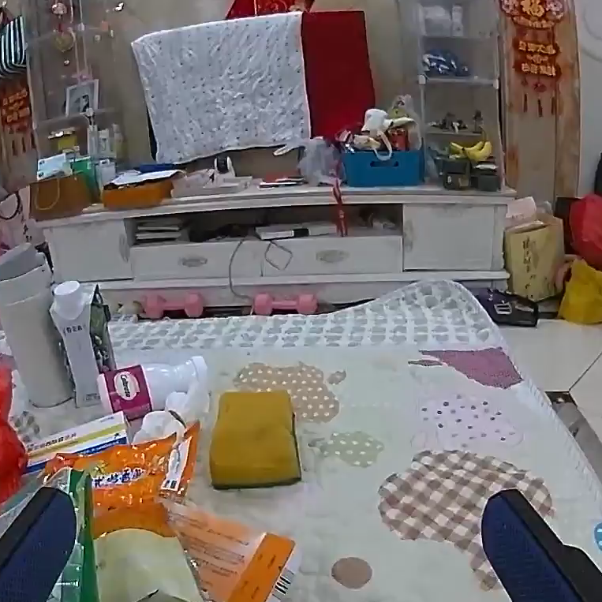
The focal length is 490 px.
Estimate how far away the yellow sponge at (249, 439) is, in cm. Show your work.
True size: about 6.2 cm
Edges: (212, 440), (294, 438)
Size in the image = sqrt((294 - 212)^2 + (440 - 438)^2) = 82 px
Depth = focal length * true size / size in the image = 490 * 6.2 / 82 = 37.0 cm
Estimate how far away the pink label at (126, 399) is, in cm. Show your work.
True size: about 4.8 cm
Edges: (120, 369), (131, 419)
Size in the image = sqrt((131 - 120)^2 + (419 - 369)^2) = 51 px
Depth = focal length * true size / size in the image = 490 * 4.8 / 51 = 46.1 cm
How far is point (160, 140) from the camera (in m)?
1.982
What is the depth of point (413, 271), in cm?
177.8
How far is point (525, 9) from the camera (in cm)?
143.3
